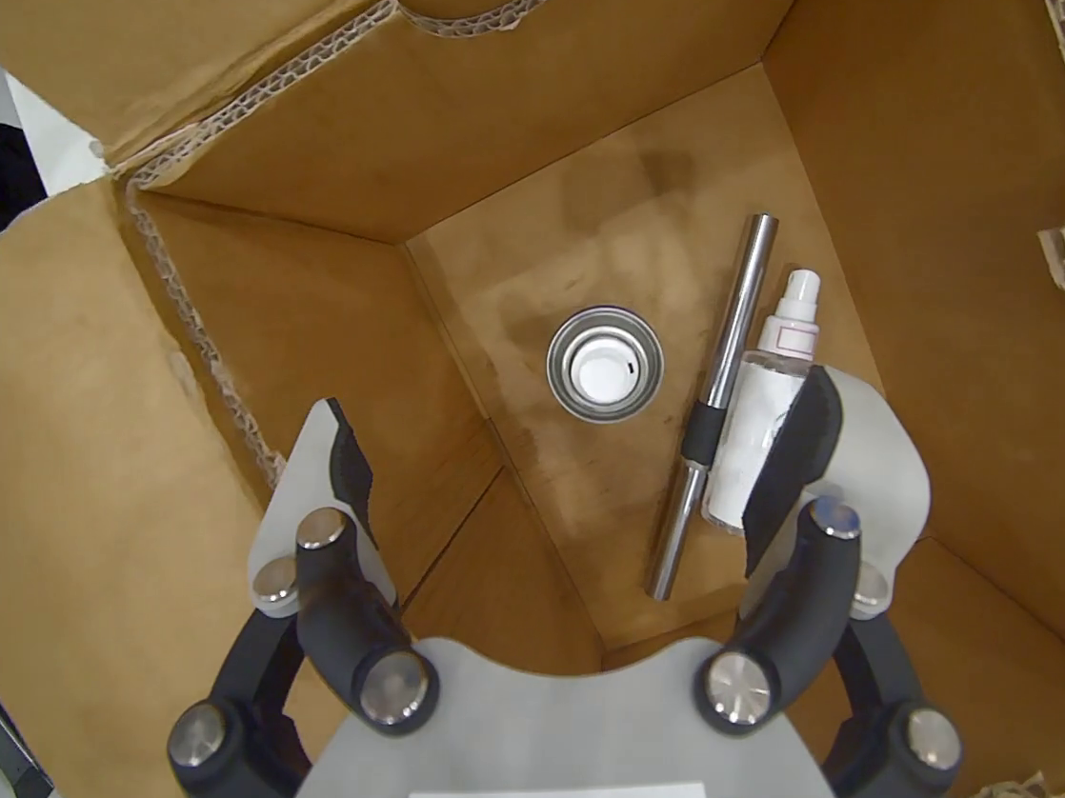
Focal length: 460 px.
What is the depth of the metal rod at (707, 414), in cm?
26.3
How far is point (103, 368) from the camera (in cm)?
11.7
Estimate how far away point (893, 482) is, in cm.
8.0
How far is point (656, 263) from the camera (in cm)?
25.6
